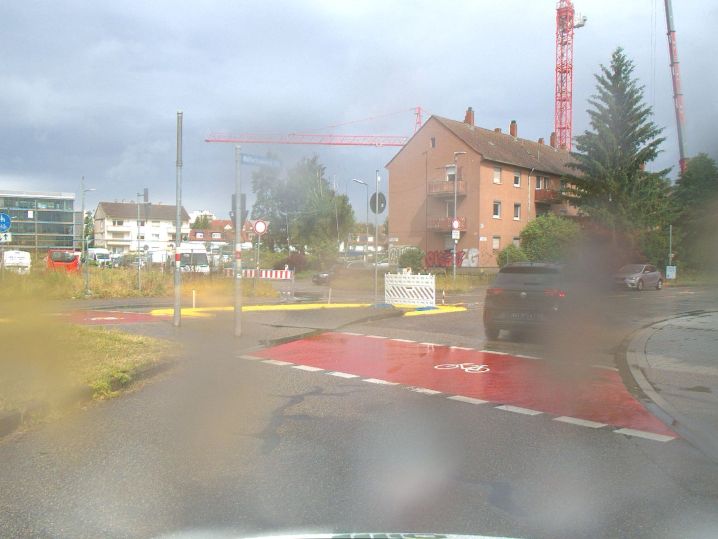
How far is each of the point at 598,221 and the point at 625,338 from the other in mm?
47696

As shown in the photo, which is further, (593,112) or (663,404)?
(593,112)

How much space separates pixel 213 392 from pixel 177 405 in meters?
0.77

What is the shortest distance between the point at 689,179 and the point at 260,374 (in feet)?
260

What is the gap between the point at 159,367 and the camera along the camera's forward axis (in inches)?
365

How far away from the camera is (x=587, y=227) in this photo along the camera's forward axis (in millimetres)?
62779

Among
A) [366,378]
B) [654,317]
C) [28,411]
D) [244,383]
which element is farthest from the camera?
[654,317]

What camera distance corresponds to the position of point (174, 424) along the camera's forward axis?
6558 mm

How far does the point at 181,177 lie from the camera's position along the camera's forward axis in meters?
16.2

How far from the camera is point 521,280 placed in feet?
46.1

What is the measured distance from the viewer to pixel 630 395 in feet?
28.8

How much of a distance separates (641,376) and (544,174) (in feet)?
194

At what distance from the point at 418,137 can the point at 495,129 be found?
42.1 ft

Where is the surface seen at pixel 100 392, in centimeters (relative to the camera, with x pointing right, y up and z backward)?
(-277, -126, -774)

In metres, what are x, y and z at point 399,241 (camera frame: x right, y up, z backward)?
(3.51, 2.31, -63.60)

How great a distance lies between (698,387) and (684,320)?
11.6 m

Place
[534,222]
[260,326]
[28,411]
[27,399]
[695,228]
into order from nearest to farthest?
[28,411], [27,399], [260,326], [534,222], [695,228]

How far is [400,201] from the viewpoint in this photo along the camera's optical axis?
63.5 m

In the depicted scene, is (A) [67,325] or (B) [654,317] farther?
(B) [654,317]

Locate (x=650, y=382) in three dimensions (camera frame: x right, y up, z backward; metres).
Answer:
(3.88, -1.44, -9.73)

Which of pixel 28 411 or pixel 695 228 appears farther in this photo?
pixel 695 228

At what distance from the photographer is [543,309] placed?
13.7 metres

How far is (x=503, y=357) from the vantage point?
39.6 ft
